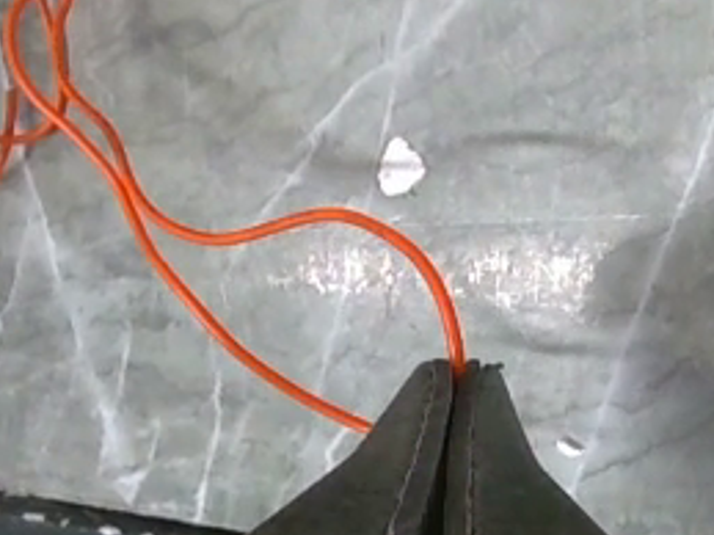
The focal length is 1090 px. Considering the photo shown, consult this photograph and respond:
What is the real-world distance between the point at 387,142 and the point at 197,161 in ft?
0.14

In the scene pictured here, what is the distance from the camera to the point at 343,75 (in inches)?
7.35

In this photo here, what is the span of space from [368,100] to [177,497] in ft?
0.31

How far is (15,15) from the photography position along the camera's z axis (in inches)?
8.64

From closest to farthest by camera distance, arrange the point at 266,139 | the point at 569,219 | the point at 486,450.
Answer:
the point at 486,450 < the point at 569,219 < the point at 266,139

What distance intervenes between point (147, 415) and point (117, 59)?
2.81 inches

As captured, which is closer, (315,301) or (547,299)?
(547,299)

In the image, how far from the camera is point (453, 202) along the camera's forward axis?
18.0 cm

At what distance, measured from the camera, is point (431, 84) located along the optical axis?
17.8 cm

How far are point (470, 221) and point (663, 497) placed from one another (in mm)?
55

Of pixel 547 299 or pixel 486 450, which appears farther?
pixel 547 299

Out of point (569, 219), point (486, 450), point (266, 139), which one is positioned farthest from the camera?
point (266, 139)

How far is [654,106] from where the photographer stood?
6.25 inches

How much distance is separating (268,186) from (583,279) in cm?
6.2

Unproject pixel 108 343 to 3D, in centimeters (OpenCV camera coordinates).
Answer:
(-5.0, 1.5, 22.9)

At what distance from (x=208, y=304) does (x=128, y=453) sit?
0.04 m

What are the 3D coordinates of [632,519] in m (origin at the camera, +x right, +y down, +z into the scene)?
(0.045, 0.042, 0.175)

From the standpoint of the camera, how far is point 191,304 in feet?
0.70

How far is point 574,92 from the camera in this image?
16.5 cm

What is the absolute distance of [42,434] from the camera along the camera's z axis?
0.805 ft

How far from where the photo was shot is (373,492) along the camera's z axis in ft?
0.32

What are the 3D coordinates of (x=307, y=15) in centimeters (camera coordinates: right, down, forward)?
(-0.8, -4.3, 18.8)
